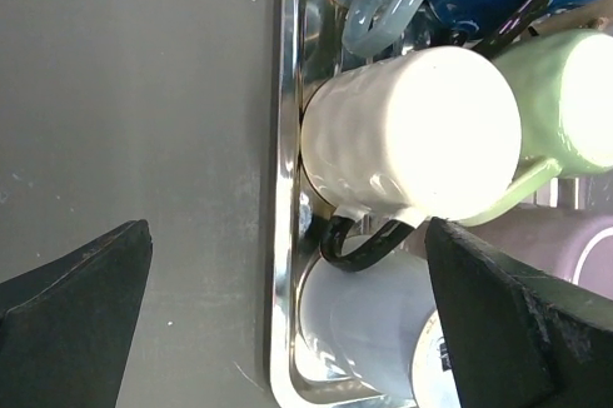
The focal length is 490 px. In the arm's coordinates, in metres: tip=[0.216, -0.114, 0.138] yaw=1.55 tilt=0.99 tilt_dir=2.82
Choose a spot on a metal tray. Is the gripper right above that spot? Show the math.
Metal tray: at (317, 394)
Where the gripper would land: (191, 217)
Gap right in the picture ~ 0.075 m
Gap up in the picture ~ -0.105 m
Picture right, in the arm's axes = (cos(yaw), sin(yaw)) = (cos(1.55), sin(1.55)) = (0.021, 1.000)
Picture up, in the arm's axes = (-sin(yaw), cos(yaw)) = (-1.000, 0.021)
Move = gap right * picture right + gap up * picture up = 0.075 * (0.021, 1.000) + (-0.105) * (-1.000, 0.021) = (0.107, 0.073) m
New position = tip + move = (0.216, -0.114) + (0.107, 0.073) = (0.323, -0.041) m
Distance to move = sqrt(0.107**2 + 0.073**2) = 0.130 m
Lined up (within 0.02 m)? 0.130 >= 0.02, so no
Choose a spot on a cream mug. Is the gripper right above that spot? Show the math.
Cream mug: at (410, 138)
Where the gripper would land: (191, 217)
Gap right in the picture ~ 0.076 m
Gap up in the picture ~ 0.037 m
Picture right, in the arm's axes = (cos(yaw), sin(yaw)) = (cos(1.55), sin(1.55)) = (0.021, 1.000)
Picture up, in the arm's axes = (-sin(yaw), cos(yaw)) = (-1.000, 0.021)
Move = gap right * picture right + gap up * picture up = 0.076 * (0.021, 1.000) + 0.037 * (-1.000, 0.021) = (-0.035, 0.077) m
New position = tip + move = (0.216, -0.114) + (-0.035, 0.077) = (0.181, -0.037) m
Distance to move = sqrt((-0.035)**2 + 0.077**2) = 0.085 m
Lined up (within 0.02 m)? 0.085 >= 0.02, so no
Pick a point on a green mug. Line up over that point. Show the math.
Green mug: at (574, 80)
Where the gripper would land: (191, 217)
Gap right in the picture ~ 0.179 m
Gap up in the picture ~ 0.071 m
Picture right, in the arm's axes = (cos(yaw), sin(yaw)) = (cos(1.55), sin(1.55)) = (0.021, 1.000)
Picture up, in the arm's axes = (-sin(yaw), cos(yaw)) = (-1.000, 0.021)
Move = gap right * picture right + gap up * picture up = 0.179 * (0.021, 1.000) + 0.071 * (-1.000, 0.021) = (-0.067, 0.180) m
New position = tip + move = (0.216, -0.114) + (-0.067, 0.180) = (0.149, 0.066) m
Distance to move = sqrt((-0.067)**2 + 0.180**2) = 0.192 m
Lined up to begin with (within 0.02 m)? 0.192 >= 0.02, so no
